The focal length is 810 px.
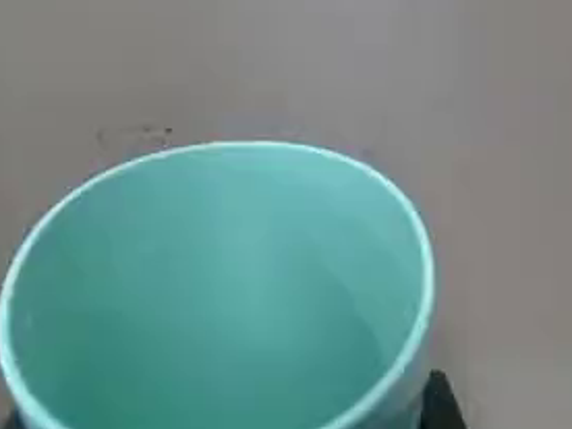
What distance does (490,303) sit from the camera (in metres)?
0.28

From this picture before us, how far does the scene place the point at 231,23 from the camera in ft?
1.15

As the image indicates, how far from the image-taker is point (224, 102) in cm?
33.3

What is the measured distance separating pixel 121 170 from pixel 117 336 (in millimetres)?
32

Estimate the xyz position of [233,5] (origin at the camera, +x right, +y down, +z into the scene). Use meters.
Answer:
(-0.024, -0.094, 0.353)

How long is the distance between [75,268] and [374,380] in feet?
0.18

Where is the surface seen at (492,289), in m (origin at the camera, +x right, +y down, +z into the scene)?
(0.072, 0.026, 0.286)

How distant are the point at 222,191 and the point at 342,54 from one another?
0.21 m

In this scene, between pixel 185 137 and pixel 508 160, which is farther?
pixel 185 137

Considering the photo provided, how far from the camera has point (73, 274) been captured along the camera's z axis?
0.14 metres

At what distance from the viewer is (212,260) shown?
148mm

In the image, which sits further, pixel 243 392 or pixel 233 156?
pixel 243 392

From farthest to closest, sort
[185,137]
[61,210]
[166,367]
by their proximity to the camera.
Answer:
[185,137] → [166,367] → [61,210]

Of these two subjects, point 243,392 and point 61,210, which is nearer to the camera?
point 61,210

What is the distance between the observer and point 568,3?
0.33 meters

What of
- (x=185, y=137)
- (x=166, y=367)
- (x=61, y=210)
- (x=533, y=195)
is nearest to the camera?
(x=61, y=210)

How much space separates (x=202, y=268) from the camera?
14.9 centimetres

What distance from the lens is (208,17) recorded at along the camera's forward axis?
1.155ft

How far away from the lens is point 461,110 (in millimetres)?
316

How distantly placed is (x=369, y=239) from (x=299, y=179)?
0.02 meters

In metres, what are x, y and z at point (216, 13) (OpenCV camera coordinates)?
(-0.031, -0.090, 0.352)

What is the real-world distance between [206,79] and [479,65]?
0.375 ft

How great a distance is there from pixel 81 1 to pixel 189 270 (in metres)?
0.26
